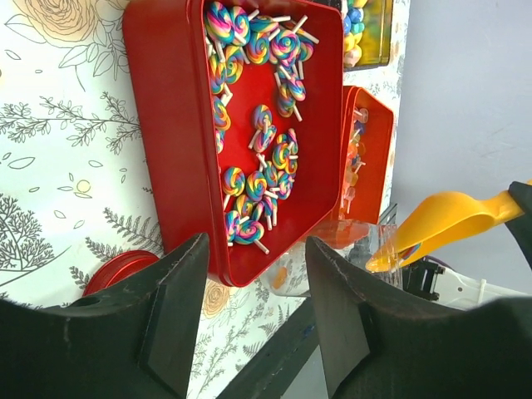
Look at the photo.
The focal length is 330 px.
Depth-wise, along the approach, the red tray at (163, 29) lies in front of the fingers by 9.2 cm.
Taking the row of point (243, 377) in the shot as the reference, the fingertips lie above it.
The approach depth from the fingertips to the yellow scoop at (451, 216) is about 8.4 cm.
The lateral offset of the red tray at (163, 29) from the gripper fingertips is 4.8 cm left.
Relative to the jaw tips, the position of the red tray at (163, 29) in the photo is higher.
